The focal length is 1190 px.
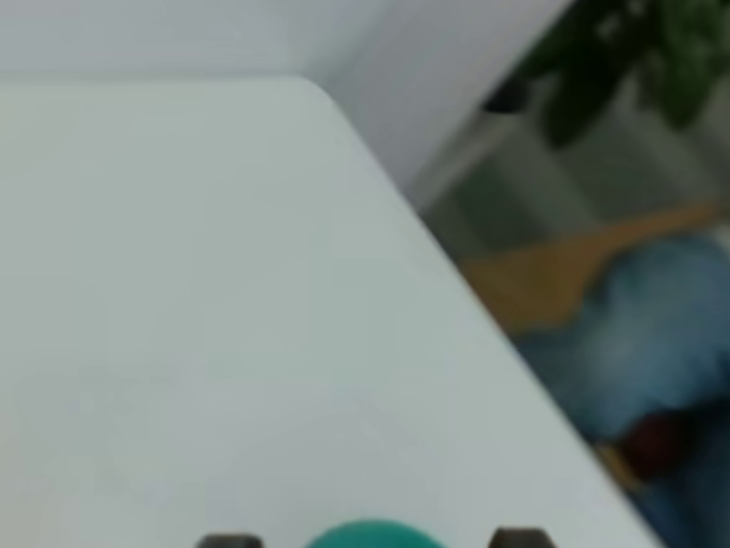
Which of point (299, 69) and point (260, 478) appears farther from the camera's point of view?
point (299, 69)

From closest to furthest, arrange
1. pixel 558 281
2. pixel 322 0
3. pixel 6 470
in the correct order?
1. pixel 6 470
2. pixel 322 0
3. pixel 558 281

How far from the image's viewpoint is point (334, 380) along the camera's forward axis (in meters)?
0.604

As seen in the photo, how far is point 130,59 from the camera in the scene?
65.7 cm

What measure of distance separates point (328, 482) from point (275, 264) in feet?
0.432

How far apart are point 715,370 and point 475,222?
836 mm

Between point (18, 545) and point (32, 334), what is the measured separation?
0.100 m

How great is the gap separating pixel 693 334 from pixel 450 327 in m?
0.559

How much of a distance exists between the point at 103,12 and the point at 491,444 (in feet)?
0.997

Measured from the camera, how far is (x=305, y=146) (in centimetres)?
71.9

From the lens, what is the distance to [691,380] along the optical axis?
3.889 feet

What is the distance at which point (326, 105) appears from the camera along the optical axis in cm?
75.9

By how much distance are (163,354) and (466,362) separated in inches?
7.79

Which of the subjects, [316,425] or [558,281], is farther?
[558,281]

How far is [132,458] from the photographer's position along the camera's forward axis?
19.71 inches

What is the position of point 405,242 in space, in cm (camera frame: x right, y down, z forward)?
(2.4, -1.9, 71.5)

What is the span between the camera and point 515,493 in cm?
63.1

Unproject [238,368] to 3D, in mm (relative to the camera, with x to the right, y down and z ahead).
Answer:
(-61, 45, 571)

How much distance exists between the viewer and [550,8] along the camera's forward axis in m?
0.913

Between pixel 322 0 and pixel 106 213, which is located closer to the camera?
pixel 106 213

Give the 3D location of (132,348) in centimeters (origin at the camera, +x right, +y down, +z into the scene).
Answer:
(-10.6, 3.4, 53.9)

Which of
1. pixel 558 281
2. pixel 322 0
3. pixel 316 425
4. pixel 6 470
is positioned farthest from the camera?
pixel 558 281

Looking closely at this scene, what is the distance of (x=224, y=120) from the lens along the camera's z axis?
0.687 meters
